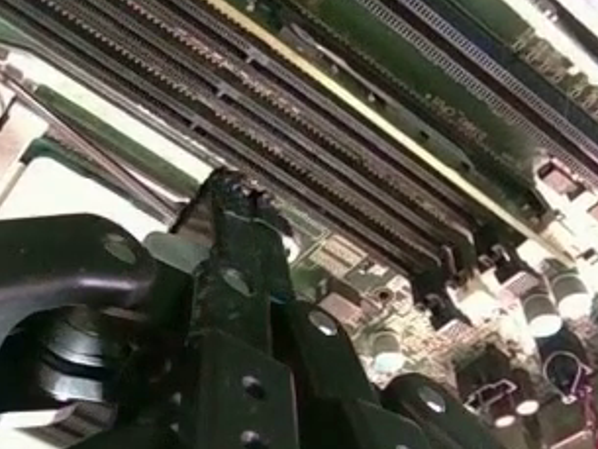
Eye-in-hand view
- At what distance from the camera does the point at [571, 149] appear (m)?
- ~0.176 m
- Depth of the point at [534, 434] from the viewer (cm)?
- ~23.7 cm
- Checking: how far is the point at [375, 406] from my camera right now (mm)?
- ~101 mm
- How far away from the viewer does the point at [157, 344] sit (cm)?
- ~11.2 cm
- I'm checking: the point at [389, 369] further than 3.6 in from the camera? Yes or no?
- yes
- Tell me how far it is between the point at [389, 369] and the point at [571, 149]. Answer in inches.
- ~3.1 in
